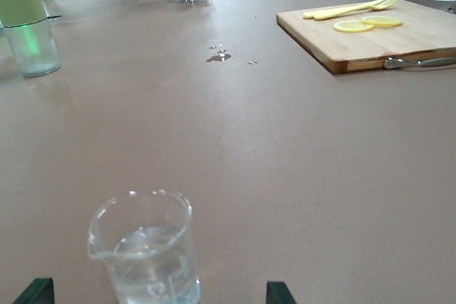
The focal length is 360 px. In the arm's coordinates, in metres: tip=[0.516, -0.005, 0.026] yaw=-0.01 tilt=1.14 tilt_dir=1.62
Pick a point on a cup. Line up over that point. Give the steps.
Cup: at (145, 260)
Going straight down, the gripper lands at: (163, 288)
Error right in the picture ≈ -0.005 m
Error up in the picture ≈ 0.002 m
Picture right, in the arm's axes = (cos(yaw), sin(yaw)) = (cos(-0.01), sin(-0.01)) = (1.000, -0.010)
Picture up, in the arm's axes = (-sin(yaw), cos(yaw)) = (0.010, 1.000)
Move = error right × picture right + error up × picture up = -0.005 × (1.000, -0.010) + 0.002 × (0.010, 1.000) = (-0.005, 0.002) m
New position = tip + move = (0.516, -0.005) + (-0.005, 0.002) = (0.511, -0.003) m
Length of the move = √((-0.005)² + 0.002²) = 0.005 m
Lined up before moving (within 0.02 m)? 0.005 < 0.02, so yes
